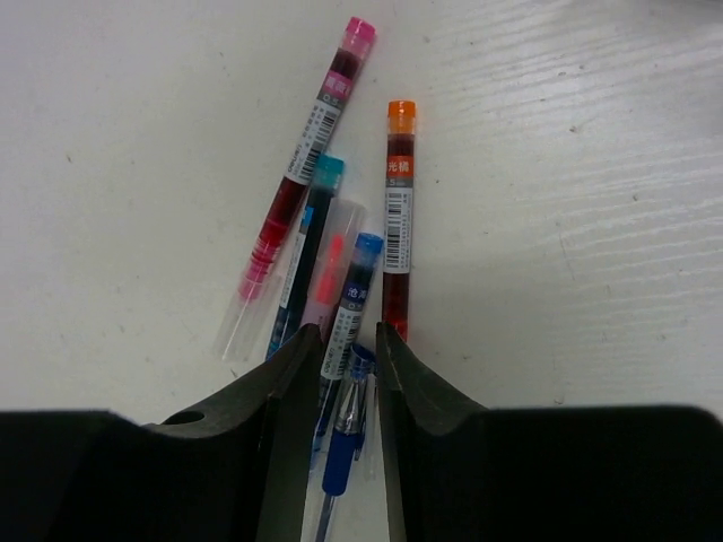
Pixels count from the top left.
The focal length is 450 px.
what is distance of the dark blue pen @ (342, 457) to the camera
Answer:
17.8cm
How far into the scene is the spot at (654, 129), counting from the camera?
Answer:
13.0cm
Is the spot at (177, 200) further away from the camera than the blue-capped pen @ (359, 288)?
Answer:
Yes
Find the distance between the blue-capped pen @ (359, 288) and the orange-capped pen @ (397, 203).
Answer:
3.3cm
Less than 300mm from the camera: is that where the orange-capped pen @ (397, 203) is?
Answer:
Yes
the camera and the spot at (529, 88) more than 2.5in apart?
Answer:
Yes
